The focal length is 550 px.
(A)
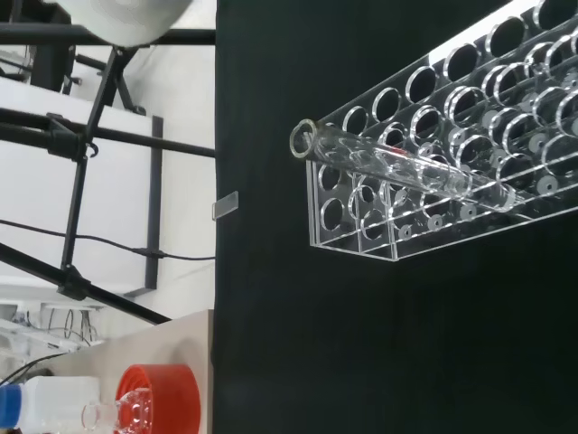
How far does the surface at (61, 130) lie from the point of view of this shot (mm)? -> around 724 millimetres
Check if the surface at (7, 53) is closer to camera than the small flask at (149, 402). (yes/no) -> no
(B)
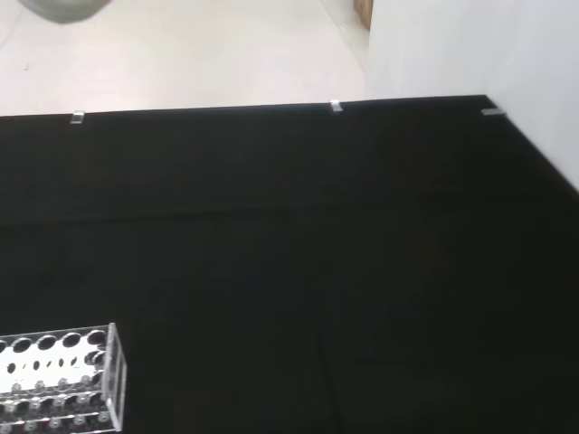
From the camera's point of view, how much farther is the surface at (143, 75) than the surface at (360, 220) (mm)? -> around 1935 millimetres
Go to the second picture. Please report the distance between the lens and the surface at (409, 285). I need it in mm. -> around 735 millimetres
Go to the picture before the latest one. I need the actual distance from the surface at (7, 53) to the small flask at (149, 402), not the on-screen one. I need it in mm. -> around 3224 millimetres
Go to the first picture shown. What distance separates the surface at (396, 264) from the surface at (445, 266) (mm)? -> around 39 millimetres
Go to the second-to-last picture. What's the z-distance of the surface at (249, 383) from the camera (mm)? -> around 466 millimetres
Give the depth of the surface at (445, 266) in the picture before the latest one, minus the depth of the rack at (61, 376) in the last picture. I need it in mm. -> -208 millimetres
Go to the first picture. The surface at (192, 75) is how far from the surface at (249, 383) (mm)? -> around 2093 millimetres
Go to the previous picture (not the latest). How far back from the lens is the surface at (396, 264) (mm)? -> around 364 millimetres
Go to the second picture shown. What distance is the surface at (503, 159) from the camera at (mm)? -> around 993 millimetres
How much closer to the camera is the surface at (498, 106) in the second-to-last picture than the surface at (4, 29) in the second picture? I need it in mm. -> 2927 millimetres
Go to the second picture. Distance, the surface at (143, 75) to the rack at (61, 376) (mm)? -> around 2452 millimetres
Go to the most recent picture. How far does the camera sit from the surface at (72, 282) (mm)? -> around 717 millimetres
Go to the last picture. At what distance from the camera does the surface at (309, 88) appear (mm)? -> around 2719 millimetres
